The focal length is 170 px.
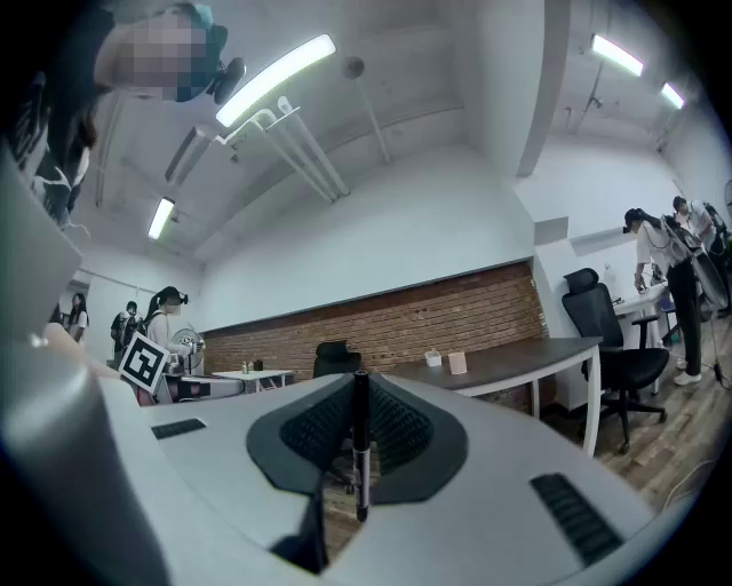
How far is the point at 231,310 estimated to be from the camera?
8.081ft

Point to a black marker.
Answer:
(359, 445)

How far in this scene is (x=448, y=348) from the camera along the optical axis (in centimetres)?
138.1

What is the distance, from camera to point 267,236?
254.7cm

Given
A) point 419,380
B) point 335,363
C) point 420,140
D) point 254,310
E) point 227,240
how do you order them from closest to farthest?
point 419,380
point 335,363
point 420,140
point 254,310
point 227,240

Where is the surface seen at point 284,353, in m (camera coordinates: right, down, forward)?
(-1.056, 0.810, 2.017)

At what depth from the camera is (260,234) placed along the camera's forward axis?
2.661 m

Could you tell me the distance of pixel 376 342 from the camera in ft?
5.364

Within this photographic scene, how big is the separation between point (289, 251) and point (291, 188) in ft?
3.248

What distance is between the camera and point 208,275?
3228 millimetres

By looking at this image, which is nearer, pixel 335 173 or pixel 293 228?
pixel 335 173

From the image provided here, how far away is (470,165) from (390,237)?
1.338 metres

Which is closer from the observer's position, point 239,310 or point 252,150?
point 252,150

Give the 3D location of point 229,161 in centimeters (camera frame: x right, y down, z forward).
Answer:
(-183.1, -170.9, 161.2)

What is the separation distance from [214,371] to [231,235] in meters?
2.775

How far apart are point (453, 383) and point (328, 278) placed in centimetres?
154.6

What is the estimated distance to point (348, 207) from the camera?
2.040 meters

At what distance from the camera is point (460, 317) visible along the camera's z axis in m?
1.414
